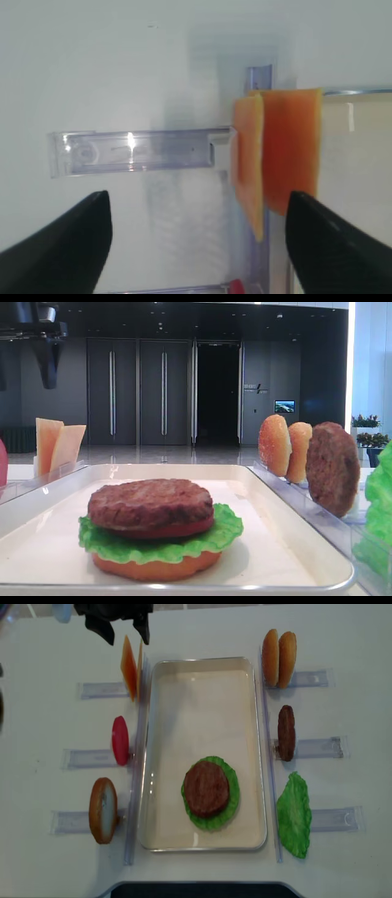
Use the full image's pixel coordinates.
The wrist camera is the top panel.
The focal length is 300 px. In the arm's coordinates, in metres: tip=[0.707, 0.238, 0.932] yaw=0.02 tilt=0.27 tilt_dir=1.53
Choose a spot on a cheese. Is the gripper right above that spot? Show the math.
Cheese: at (291, 147)
Going straight down, the gripper lands at: (193, 147)
Error right in the picture ≈ 0.062 m
Error up in the picture ≈ 0.011 m
Picture right, in the arm's axes = (cos(yaw), sin(yaw)) = (cos(0.02), sin(0.02)) = (1.000, 0.020)
Picture up, in the arm's axes = (-sin(yaw), cos(yaw)) = (-0.020, 1.000)
Move = error right * picture right + error up * picture up = 0.062 * (1.000, 0.020) + 0.011 * (-0.020, 1.000) = (0.062, 0.012) m
New position = tip + move = (0.707, 0.238) + (0.062, 0.012) = (0.769, 0.250) m
Distance to move = sqrt(0.062^2 + 0.012^2) = 0.063 m
Lined up (within 0.02 m)? 0.063 >= 0.02, so no
